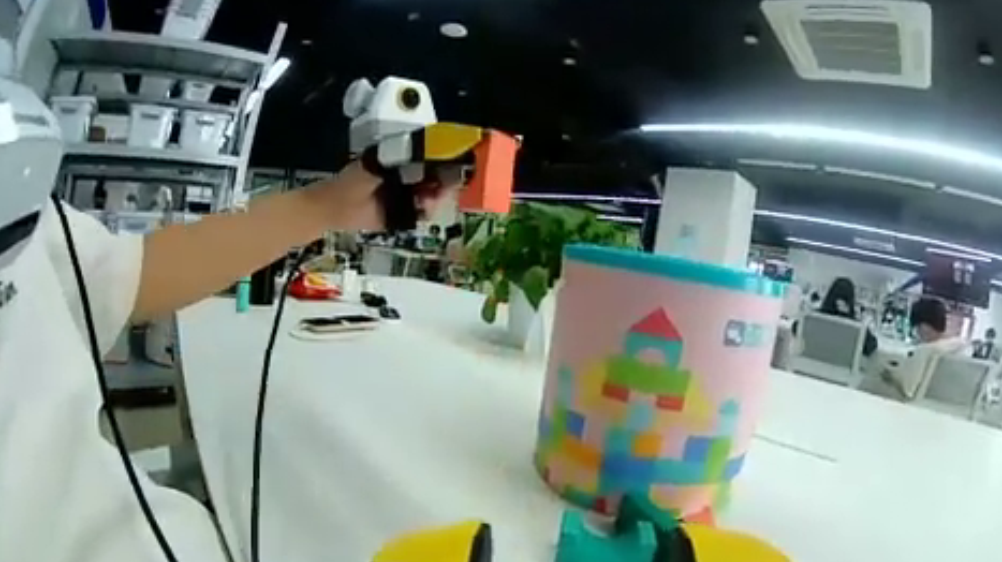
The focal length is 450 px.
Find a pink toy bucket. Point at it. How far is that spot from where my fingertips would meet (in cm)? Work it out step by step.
Where the fingertips would meet: at (600, 506), depth ≈ 12.8 cm
Pink toy bucket: at (653, 382), depth ≈ 31.3 cm
Ahead = object depth - fingertip depth = 31.3 - 12.8 = 18.5 cm
Right of the fingertips ≈ 5.3 cm
Down from the fingertips ≈ -1.3 cm
Distance = √(ahead² + right² + down²) = √(18.5² + 5.3² + (-1.3)²) = 19.3 cm
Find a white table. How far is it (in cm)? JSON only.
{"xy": [378, 445], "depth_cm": 38.3}
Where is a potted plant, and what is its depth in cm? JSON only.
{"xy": [531, 252], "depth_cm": 78.8}
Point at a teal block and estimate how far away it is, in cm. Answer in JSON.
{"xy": [606, 541], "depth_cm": 26.2}
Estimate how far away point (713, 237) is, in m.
5.518
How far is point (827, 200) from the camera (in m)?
4.948
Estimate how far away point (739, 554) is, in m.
0.082
